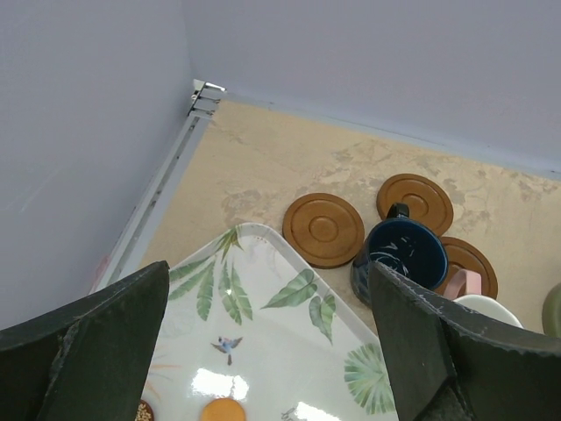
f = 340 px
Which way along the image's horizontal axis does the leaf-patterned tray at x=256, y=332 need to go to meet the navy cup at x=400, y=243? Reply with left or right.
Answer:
right
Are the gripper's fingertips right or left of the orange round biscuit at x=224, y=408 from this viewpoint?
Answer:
right
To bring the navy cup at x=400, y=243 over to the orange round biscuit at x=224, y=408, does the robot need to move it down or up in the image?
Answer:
down
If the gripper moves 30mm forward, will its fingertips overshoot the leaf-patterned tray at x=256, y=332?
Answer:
no
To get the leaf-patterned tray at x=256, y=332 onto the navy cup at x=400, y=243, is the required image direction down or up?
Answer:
up
